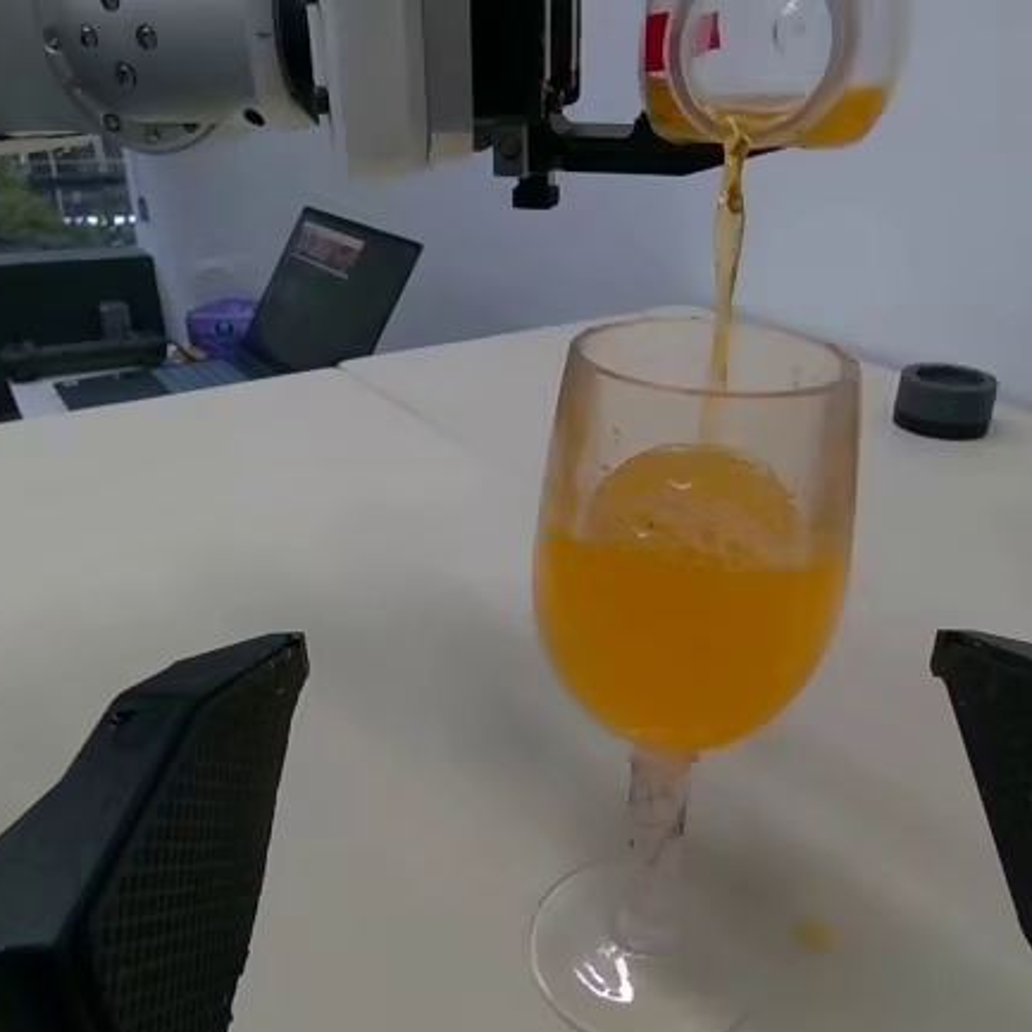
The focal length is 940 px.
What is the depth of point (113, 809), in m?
0.064
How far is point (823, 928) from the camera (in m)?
0.269
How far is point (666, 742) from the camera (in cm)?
20.6
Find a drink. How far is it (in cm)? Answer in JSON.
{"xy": [689, 597], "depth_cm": 18.2}
